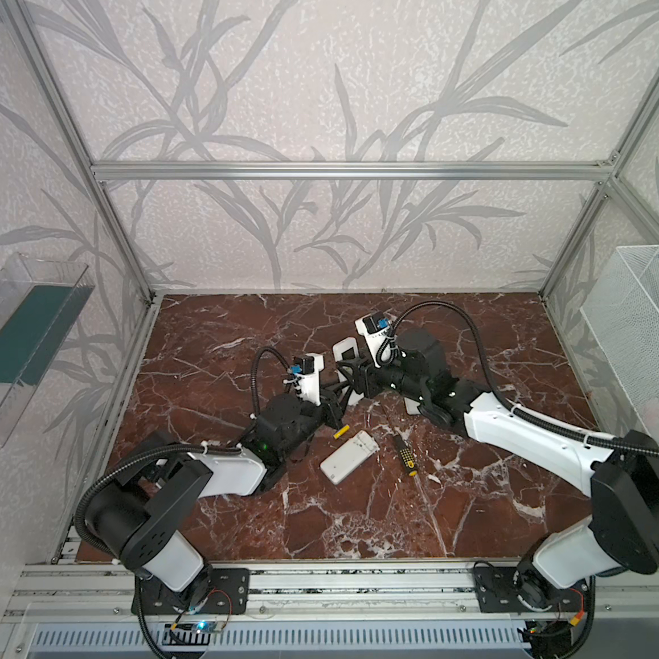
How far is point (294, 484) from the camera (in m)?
0.888
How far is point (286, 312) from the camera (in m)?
1.207
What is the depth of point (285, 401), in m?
0.692
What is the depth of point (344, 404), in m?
0.813
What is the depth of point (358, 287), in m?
1.287
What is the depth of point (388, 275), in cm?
125.4
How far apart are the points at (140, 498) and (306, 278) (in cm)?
87.0
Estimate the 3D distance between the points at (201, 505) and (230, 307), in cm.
55.5
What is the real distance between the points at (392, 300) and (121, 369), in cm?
78.2
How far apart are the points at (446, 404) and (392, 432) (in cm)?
36.4
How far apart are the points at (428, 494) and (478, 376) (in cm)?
34.3
